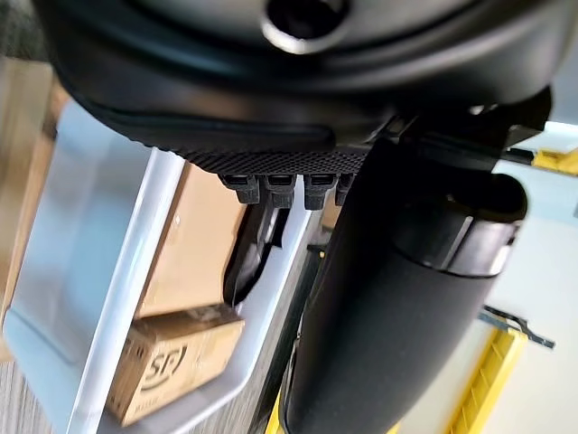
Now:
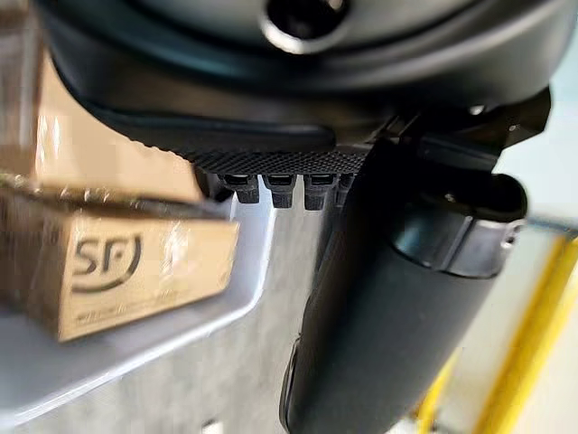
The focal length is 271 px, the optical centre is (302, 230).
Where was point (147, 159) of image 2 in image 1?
[197, 287]
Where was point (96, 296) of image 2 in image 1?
[151, 391]
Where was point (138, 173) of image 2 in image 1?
[190, 297]
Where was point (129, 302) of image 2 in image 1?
[166, 393]
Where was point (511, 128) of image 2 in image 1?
on the gripper
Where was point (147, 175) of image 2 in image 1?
[194, 297]
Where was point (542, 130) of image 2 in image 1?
on the gripper
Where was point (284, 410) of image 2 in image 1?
on the gripper
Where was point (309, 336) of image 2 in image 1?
on the gripper
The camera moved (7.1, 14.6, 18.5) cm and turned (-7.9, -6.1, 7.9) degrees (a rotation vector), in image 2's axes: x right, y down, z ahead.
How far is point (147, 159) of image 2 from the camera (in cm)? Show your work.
Match in image 1: (197, 287)
Lens distortion: small
Corrected for the turn = (197, 287) rotated by (7.9, 6.1, -7.9) degrees = (237, 259)
Parallax in y = 259 - 159 = 100 px
Pixels from centre = 259 - 230 = 29 px
Depth = (focal length · move down - pixels from centre · move ahead) / parallax = (271 · 14.6 - 29 · 18.5) / 100 = (3956.6 - 536.5) / 100 = 3420.1 / 100 = 34.2 cm
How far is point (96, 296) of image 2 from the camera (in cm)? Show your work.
Match in image 1: (151, 391)
Lens distortion: small
Corrected for the turn = (151, 391) rotated by (7.9, 6.1, -7.9) degrees = (214, 353)
Parallax in x = 214 - 96 = 118 px
Pixels from centre = 214 - 302 = -88 px
Depth = (focal length · move right - pixels from centre · move ahead) / parallax = (271 · 7.1 - (-88) · 18.5) / 118 = (1924.1 - (-1628)) / 118 = 3552.1 / 118 = 30.1 cm
